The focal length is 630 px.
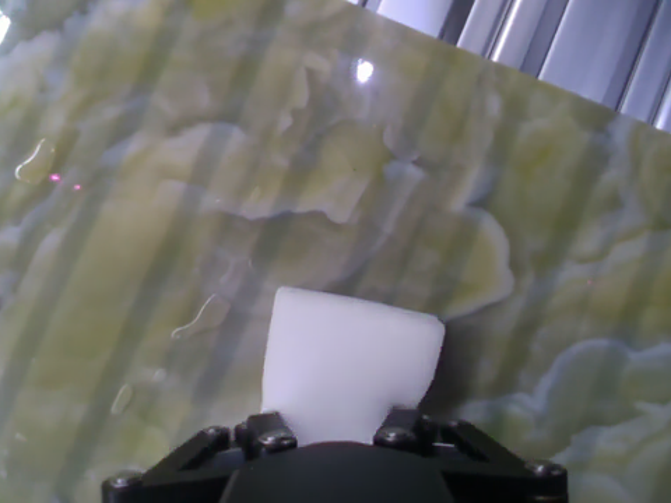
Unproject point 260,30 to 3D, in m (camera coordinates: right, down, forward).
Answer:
(-0.033, -0.098, 0.279)

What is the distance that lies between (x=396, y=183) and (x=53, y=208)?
148 millimetres

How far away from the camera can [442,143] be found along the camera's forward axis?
273 mm

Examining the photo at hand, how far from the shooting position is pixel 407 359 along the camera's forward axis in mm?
193

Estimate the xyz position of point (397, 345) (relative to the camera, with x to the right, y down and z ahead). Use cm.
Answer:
(1.9, 2.9, 19.4)

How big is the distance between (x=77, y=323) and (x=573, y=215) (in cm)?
21.6

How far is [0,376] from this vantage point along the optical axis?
27.0 cm

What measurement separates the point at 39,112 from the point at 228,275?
0.359ft

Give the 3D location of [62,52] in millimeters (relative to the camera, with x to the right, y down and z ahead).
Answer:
(-120, -87, 280)

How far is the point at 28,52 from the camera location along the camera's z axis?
28.0 cm

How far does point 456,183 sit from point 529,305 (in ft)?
0.20

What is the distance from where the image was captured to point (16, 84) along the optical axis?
0.28m

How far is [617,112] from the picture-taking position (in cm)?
27.3

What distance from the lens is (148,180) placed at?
0.902 feet

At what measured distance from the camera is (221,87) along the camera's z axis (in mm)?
277

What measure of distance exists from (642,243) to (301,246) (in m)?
0.15

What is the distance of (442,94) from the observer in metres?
0.27

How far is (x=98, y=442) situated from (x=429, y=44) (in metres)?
0.22
